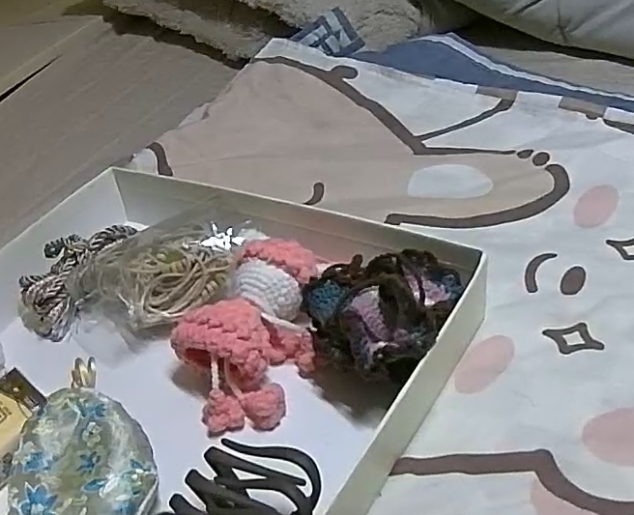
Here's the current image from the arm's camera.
**how far away is the point at (446, 451) from the camera in this shot
[centimeters] Answer in JSON.**
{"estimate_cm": 34.7}

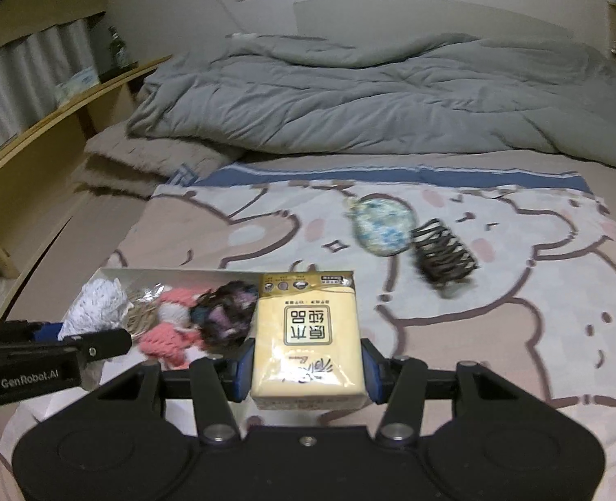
**how far away is the point at (453, 155) from the camera in this shot
[centimeters] Answer in JSON.**
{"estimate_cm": 60.9}

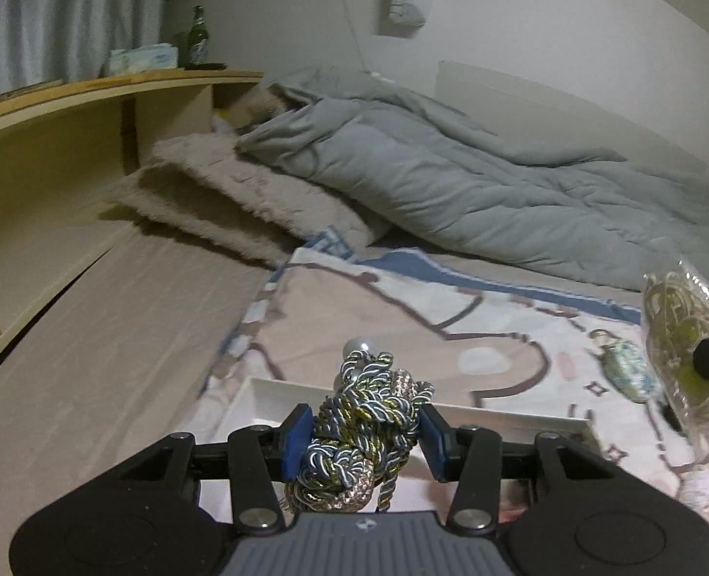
**how far away is the point at (370, 363) from the camera in this shot
[centimeters] Answer in JSON.**
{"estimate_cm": 16.5}

